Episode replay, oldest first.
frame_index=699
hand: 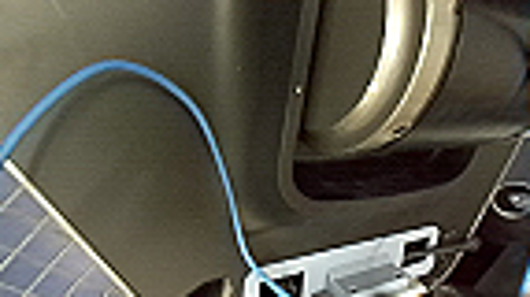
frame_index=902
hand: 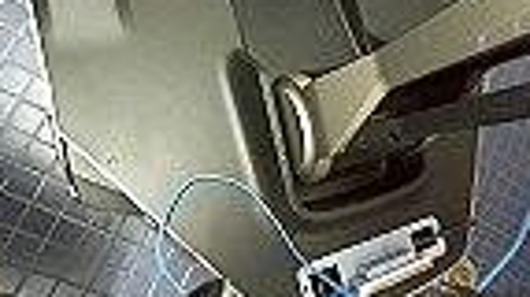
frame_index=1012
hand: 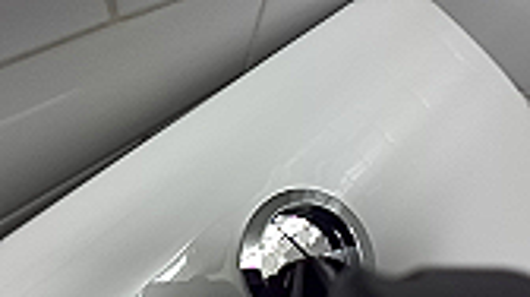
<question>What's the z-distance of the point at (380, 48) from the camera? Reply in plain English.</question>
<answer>The distance from the camera to the point at (380, 48) is 27.0 cm.</answer>
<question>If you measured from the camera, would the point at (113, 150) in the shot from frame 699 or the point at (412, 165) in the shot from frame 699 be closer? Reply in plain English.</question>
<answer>Of the point at (113, 150) in the shot from frame 699 and the point at (412, 165) in the shot from frame 699, the shallower in depth is the point at (113, 150) in the shot from frame 699.</answer>
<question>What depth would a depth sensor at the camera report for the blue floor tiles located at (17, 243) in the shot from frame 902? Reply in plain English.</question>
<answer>The blue floor tiles located at (17, 243) in the shot from frame 902 has a depth from the camera of 57.7 cm.</answer>
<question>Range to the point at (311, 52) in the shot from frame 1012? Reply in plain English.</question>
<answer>Relative to the camera, the point at (311, 52) in the shot from frame 1012 sits at a depth of 27.0 cm.</answer>
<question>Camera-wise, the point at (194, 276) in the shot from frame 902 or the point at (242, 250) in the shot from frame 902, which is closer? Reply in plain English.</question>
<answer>Between the point at (194, 276) in the shot from frame 902 and the point at (242, 250) in the shot from frame 902, the one more in the foreground is the point at (242, 250) in the shot from frame 902.</answer>
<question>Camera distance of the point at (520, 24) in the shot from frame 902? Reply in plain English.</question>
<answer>The point at (520, 24) in the shot from frame 902 has a depth from the camera of 18.6 cm.</answer>
